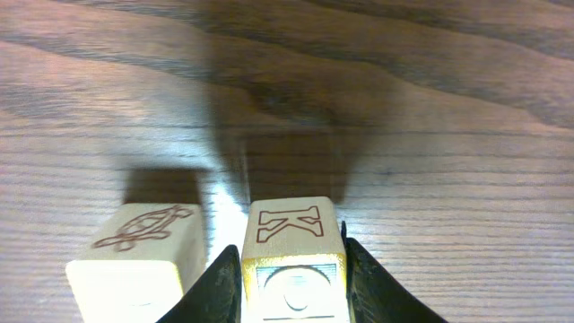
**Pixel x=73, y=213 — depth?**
10.9 cm.

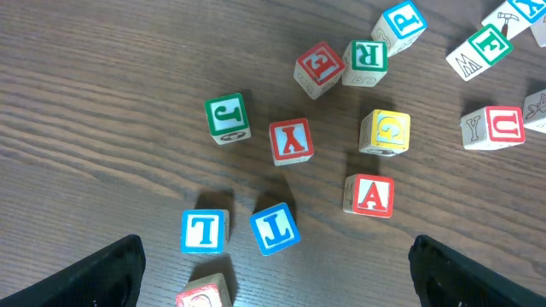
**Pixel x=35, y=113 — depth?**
24.2 cm.

